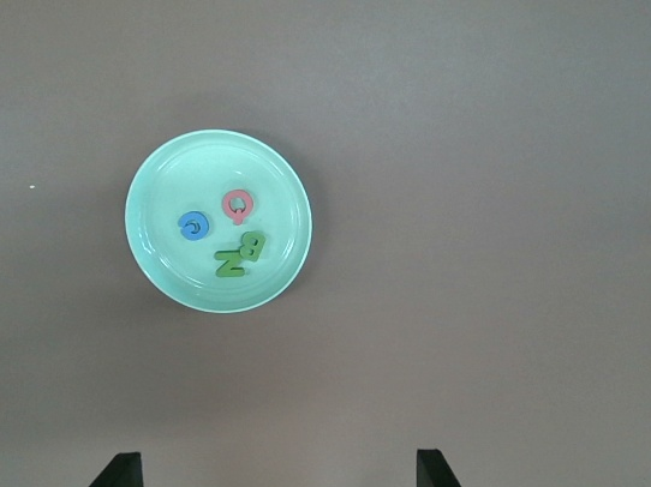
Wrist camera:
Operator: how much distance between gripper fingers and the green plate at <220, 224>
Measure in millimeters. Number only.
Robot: 390
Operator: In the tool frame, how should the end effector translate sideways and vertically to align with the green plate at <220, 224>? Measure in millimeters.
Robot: 86 left, then 90 up
